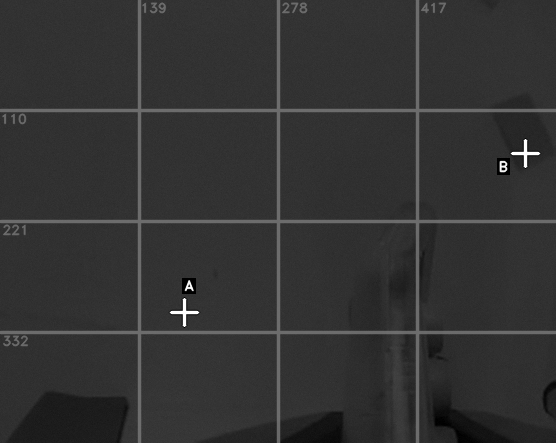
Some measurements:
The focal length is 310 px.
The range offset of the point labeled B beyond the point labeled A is 24.3 cm.
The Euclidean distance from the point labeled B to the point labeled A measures 110.1 cm.
